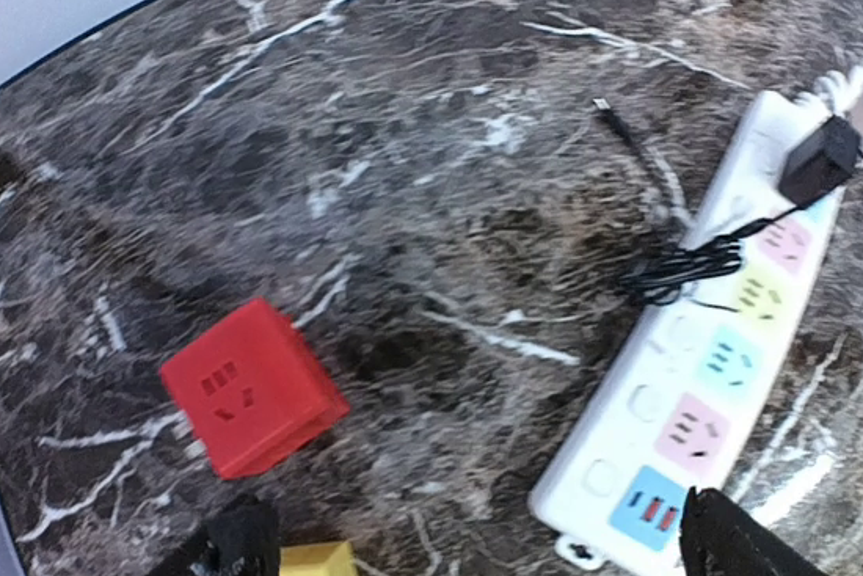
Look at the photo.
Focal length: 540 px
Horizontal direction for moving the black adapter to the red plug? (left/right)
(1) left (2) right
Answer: 1
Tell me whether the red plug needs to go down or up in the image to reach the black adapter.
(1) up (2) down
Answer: 1
